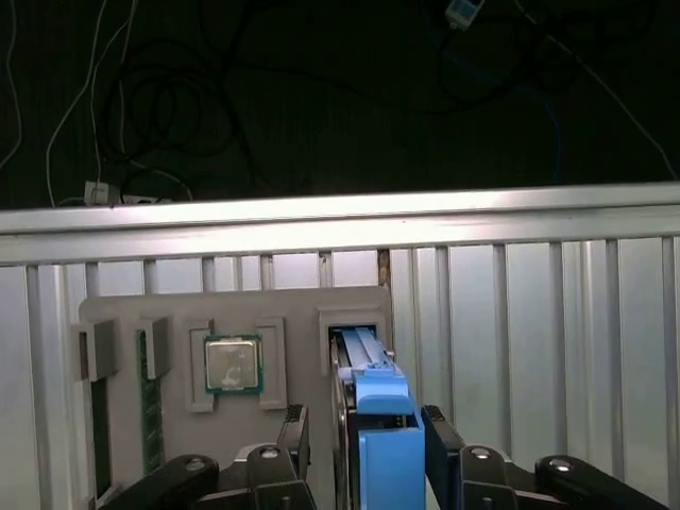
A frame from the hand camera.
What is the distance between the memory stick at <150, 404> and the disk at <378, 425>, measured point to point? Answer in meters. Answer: 0.185 m
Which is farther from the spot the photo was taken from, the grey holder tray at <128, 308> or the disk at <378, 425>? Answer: the grey holder tray
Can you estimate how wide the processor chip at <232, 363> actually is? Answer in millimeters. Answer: 35 mm
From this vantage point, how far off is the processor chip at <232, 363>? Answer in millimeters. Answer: 263 mm
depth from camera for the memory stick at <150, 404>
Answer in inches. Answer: 10.2 in
